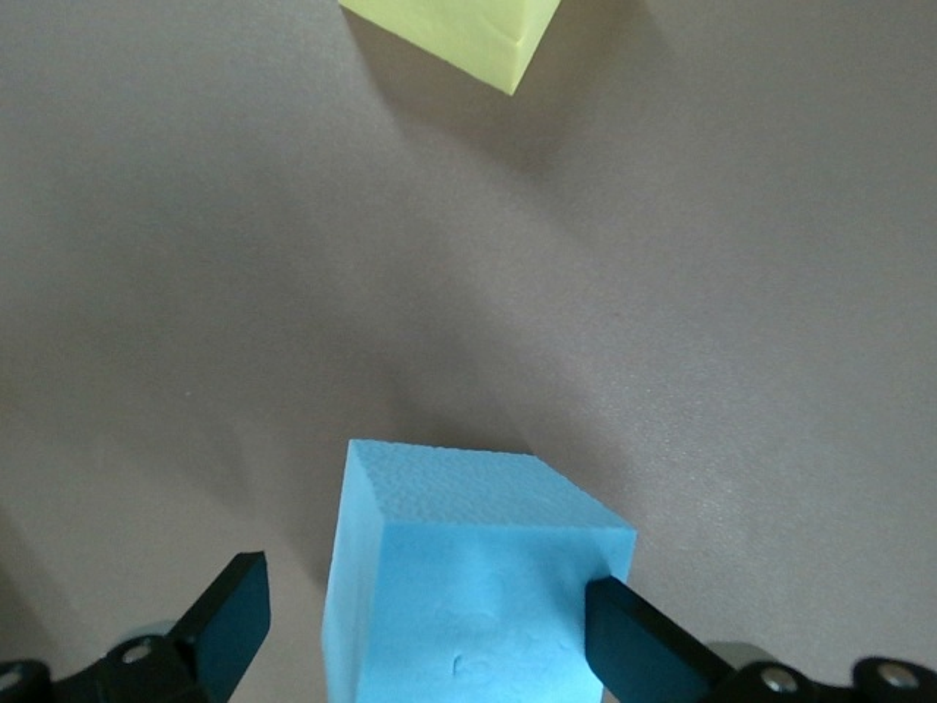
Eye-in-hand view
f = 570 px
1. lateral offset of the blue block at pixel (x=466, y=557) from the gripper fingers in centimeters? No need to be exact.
right: 1
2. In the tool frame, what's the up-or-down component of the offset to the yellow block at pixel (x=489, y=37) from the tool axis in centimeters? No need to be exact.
up: 14
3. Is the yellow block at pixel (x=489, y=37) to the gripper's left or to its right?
right
